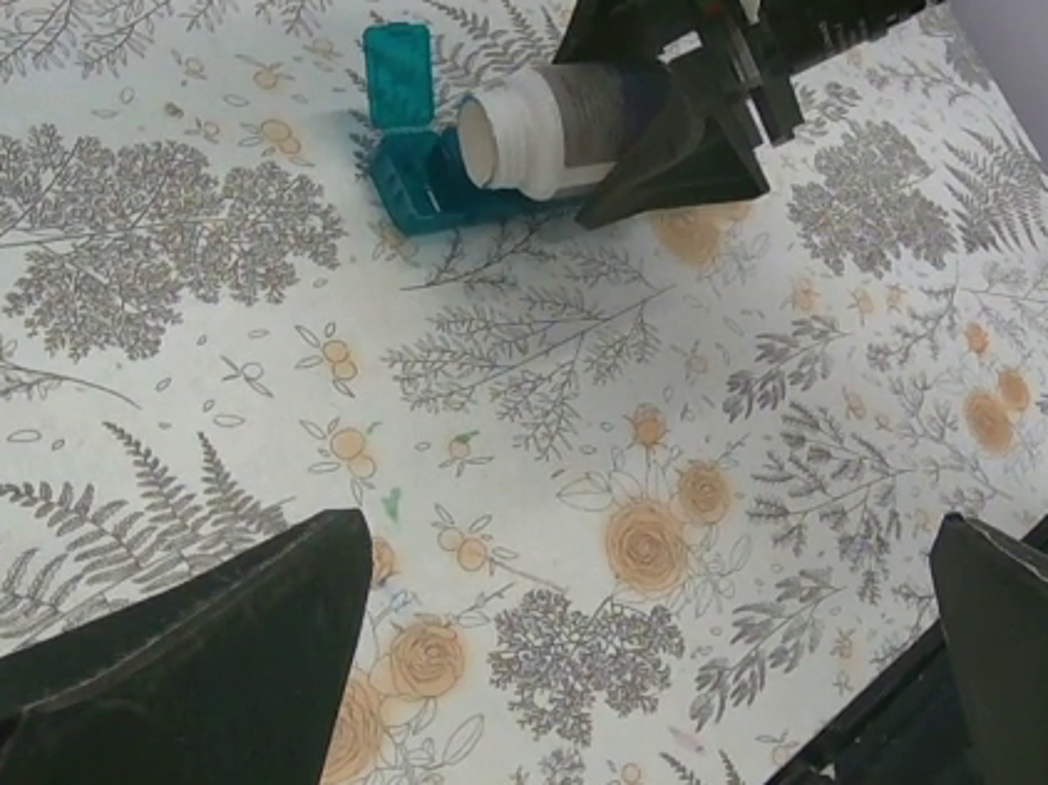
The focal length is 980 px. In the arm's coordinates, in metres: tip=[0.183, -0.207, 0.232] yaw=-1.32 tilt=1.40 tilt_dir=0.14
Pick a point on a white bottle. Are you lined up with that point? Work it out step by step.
White bottle: pixel (545, 132)
Where the gripper would land if lowered vertically: (283, 741)
Offset right in the picture ≈ 0.036 m
Offset up in the picture ≈ 0.213 m
Picture right, in the arm's axes = (cos(yaw), sin(yaw)) = (cos(-1.32), sin(-1.32)) = (0.248, -0.969)
Picture up, in the arm's axes = (-sin(yaw), cos(yaw)) = (0.969, 0.248)
Move = offset right × picture right + offset up × picture up = 0.036 × (0.248, -0.969) + 0.213 × (0.969, 0.248) = (0.215, 0.018) m
Goal = tip + move = (0.183, -0.207) + (0.215, 0.018) = (0.398, -0.189) m
Distance to move = √(0.215² + 0.018²) = 0.216 m
Lined up (within 0.02 m)? 0.216 ≥ 0.02, so no
